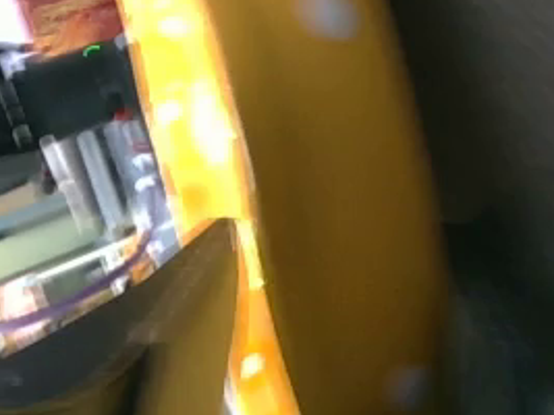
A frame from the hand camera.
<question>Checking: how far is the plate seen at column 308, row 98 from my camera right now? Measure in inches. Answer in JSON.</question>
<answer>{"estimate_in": 4.0}</answer>
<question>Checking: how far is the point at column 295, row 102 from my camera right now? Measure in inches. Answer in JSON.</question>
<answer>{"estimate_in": 4.0}</answer>
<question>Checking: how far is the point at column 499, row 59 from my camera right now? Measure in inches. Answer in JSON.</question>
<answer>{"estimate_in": 4.4}</answer>
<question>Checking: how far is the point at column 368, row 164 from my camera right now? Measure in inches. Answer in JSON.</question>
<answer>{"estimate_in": 4.2}</answer>
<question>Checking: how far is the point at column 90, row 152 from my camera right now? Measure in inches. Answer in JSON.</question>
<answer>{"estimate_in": 33.7}</answer>
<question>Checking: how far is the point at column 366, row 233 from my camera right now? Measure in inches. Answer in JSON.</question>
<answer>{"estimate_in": 4.2}</answer>
